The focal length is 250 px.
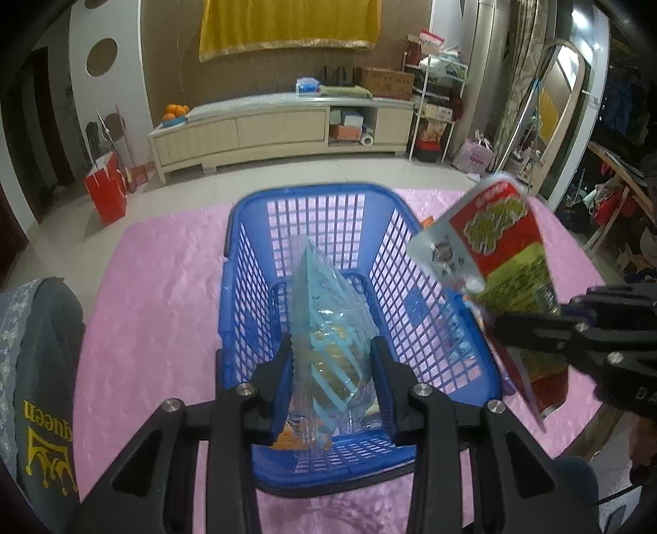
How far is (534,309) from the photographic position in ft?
0.325

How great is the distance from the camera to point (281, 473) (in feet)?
0.326

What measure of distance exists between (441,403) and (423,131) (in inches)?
71.36

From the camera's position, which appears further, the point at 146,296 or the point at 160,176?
the point at 160,176

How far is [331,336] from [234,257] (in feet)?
0.404

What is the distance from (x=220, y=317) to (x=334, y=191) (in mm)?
177

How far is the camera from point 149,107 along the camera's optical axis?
3.666ft

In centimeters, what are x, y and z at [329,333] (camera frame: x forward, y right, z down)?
(10.4, -0.1, 2.5)

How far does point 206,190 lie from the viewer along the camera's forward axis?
1.245 m

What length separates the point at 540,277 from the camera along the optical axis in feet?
0.308

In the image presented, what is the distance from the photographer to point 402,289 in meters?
0.255

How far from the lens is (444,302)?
186 mm

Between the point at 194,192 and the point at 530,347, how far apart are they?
153.9 cm

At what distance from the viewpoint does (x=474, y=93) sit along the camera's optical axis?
1.206 metres

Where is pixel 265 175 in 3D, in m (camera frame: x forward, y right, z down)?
(1.347, -0.389, -0.580)

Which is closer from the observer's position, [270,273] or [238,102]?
[270,273]

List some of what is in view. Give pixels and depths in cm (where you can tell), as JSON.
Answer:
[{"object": "pink quilted cover", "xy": [156, 287], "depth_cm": 30.9}, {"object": "long cream cabinet", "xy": [279, 127], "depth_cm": 128.0}, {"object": "yellow cloth", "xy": [287, 22]}, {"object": "red box", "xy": [107, 189]}]
